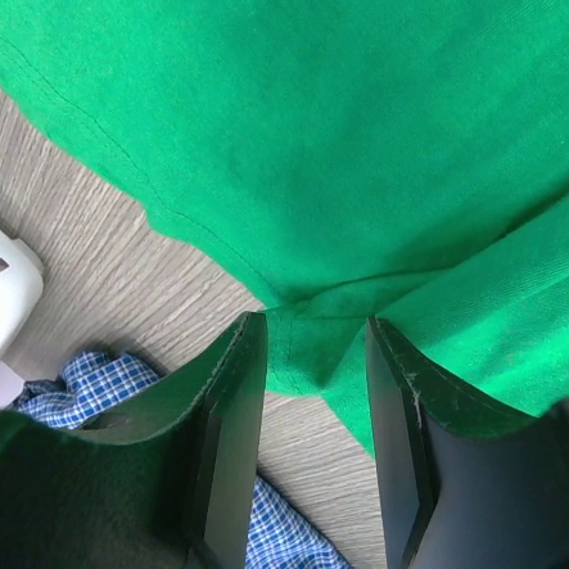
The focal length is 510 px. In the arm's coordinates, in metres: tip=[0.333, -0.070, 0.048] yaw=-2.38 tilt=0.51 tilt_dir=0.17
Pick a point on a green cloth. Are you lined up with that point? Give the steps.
Green cloth: pixel (474, 148)
Where the gripper would land: (347, 279)
Error right in the picture ≈ 0.033 m
Error up in the picture ≈ 0.052 m
Picture right, in the arm's axes = (cos(yaw), sin(yaw)) = (cos(-2.38), sin(-2.38)) = (-0.724, -0.690)
Picture up, in the arm's axes = (-sin(yaw), cos(yaw)) = (0.690, -0.724)
Move = error right × picture right + error up × picture up = 0.033 × (-0.724, -0.690) + 0.052 × (0.690, -0.724) = (0.012, -0.060) m
New position = tip + move = (0.333, -0.070) + (0.012, -0.060) = (0.345, -0.130) m
Distance to move = √(0.012² + (-0.060)²) = 0.061 m
Lined up (within 0.02 m)? 0.061 ≥ 0.02, so no
